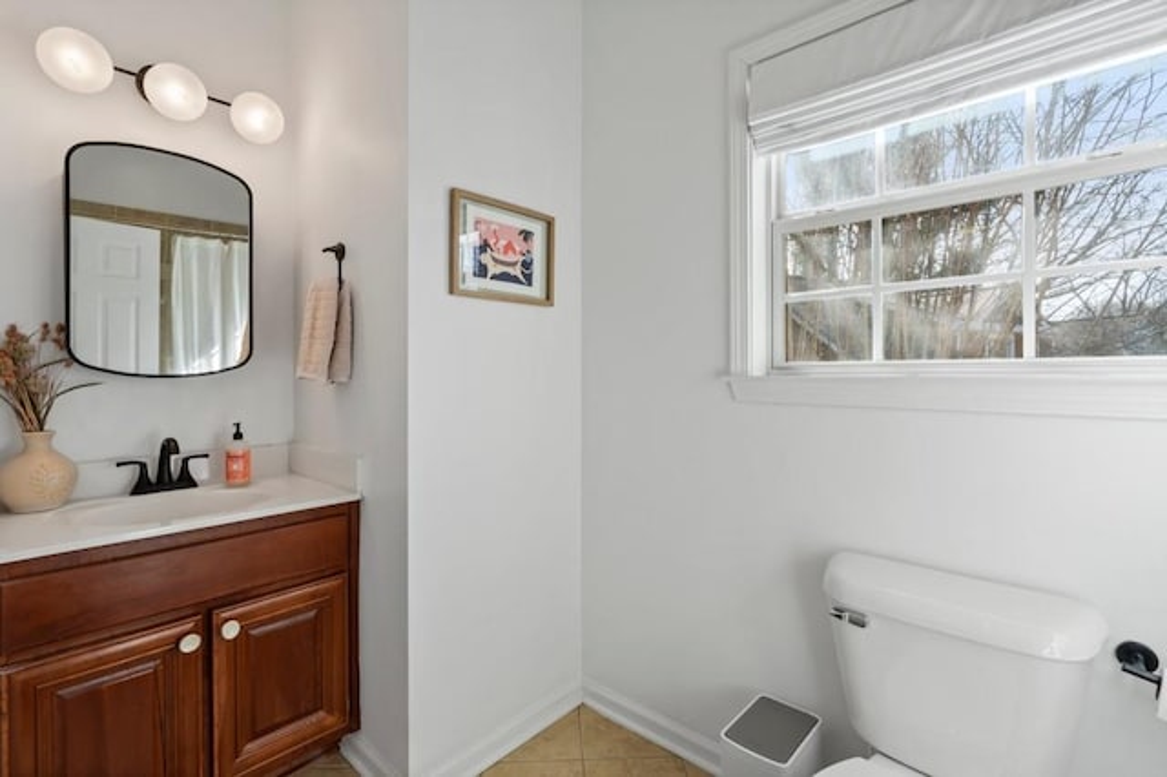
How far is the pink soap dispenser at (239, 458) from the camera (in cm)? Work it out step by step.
Edges: (238, 422), (237, 486)
Physical size: about 21.1 cm
Size in the image = sqrt((238 - 237)^2 + (486 - 422)^2) = 64 px
Focal length: about 540 px
Depth = focal length * physical size / size in the image = 540 * 21.1 / 64 = 178.0 cm
